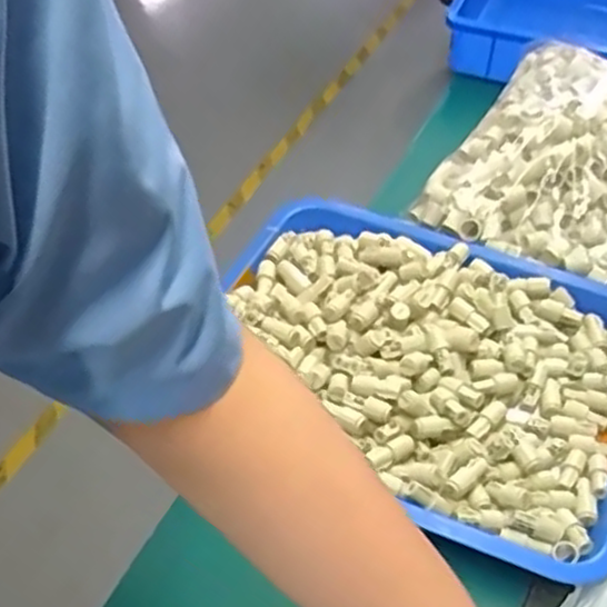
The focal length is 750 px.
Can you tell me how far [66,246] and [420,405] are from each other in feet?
1.428

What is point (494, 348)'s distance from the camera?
69.9 cm

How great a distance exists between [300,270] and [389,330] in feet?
0.433

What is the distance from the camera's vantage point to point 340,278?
0.769 meters

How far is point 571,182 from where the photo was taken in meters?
0.826

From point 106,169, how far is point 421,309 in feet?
1.656

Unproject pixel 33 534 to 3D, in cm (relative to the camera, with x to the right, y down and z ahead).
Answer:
(-25.0, 21.5, 67.8)

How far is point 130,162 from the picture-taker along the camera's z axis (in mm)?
269

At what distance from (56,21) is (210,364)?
14.6cm

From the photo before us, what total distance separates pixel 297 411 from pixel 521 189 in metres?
0.542

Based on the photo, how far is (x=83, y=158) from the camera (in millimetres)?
254

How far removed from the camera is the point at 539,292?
766mm

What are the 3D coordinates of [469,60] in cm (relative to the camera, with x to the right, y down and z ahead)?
(23.3, -32.1, 112.4)

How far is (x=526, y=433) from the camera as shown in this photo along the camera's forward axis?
25.35 inches

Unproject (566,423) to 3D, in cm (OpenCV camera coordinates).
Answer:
(23.9, 10.9, 66.1)

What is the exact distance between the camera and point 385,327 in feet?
2.339

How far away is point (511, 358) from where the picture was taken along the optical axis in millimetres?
687

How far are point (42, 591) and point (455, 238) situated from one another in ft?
1.776
